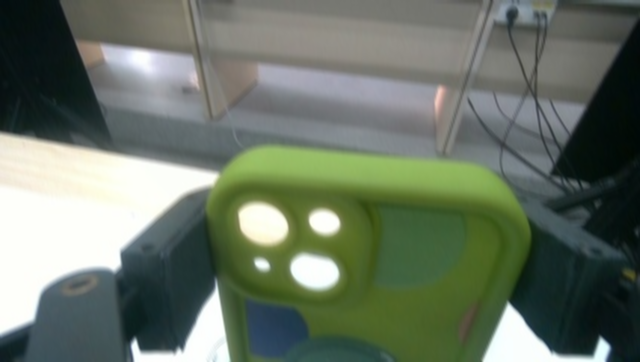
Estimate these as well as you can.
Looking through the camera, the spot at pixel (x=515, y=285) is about 8.5 centimeters away.
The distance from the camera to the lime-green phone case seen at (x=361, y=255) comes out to 8.0 centimeters.
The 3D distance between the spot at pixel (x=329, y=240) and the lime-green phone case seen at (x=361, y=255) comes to 0.9 centimeters.
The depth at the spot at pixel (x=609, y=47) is 116.6 centimeters.
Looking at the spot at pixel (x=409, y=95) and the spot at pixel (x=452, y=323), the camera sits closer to the spot at pixel (x=452, y=323).
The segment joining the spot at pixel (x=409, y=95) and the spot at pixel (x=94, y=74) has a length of 210.5 centimeters.
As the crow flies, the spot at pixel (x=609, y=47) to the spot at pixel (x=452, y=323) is 155.8 centimeters.
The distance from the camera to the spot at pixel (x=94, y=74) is 218.3 centimeters.
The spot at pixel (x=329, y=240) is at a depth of 8.0 centimeters.
